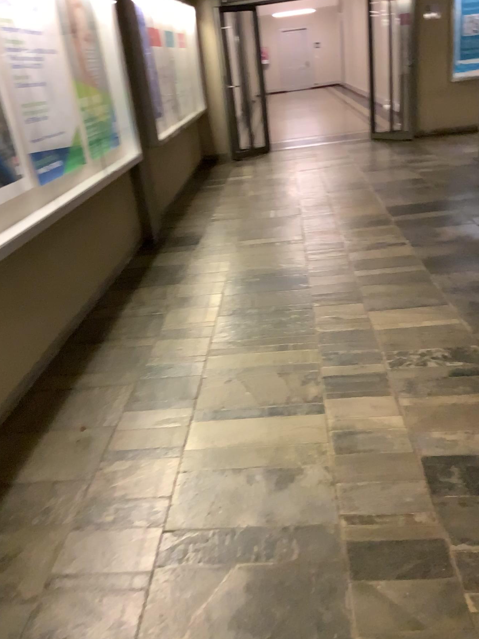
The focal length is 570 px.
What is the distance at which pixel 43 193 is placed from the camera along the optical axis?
3.07 m

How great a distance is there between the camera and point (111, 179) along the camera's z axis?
13.3 feet

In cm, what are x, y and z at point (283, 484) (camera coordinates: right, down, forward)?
(16, 59, 204)

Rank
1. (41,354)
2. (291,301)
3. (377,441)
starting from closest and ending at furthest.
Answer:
1. (377,441)
2. (41,354)
3. (291,301)

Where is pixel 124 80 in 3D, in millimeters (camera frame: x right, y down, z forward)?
(-950, -1978, 4704)

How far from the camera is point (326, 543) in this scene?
1.77 meters

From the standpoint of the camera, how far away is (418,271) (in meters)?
3.79

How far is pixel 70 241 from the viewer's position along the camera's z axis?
3.44 metres

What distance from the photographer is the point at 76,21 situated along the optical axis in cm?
365

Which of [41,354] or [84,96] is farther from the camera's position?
[84,96]

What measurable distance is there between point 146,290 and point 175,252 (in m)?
0.81

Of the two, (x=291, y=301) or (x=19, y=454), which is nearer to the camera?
(x=19, y=454)

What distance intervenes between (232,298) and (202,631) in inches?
94.3

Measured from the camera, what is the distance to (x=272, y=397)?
2578 mm

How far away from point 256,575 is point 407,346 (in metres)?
1.54

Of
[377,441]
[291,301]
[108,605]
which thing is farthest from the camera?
[291,301]

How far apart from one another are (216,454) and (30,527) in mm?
710

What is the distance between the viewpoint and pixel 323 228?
16.1ft

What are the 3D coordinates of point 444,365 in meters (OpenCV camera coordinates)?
(0.96, 0.21, 2.65)

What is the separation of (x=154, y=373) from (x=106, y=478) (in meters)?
0.80

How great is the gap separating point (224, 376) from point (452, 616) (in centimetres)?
153

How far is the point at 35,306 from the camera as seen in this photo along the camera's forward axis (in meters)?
2.97

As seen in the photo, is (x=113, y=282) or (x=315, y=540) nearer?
(x=315, y=540)
